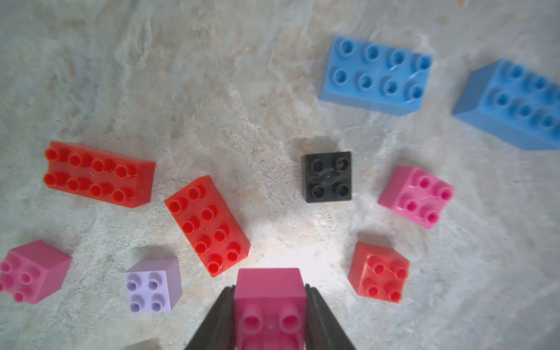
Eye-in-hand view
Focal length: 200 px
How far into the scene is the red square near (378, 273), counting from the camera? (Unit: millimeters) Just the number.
134
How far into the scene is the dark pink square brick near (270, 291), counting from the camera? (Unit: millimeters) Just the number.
80
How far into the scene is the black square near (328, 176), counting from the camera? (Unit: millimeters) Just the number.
128
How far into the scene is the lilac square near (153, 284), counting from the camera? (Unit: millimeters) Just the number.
140
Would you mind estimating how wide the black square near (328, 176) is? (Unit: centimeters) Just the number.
3.1
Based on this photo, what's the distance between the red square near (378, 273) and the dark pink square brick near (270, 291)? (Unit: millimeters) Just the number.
93
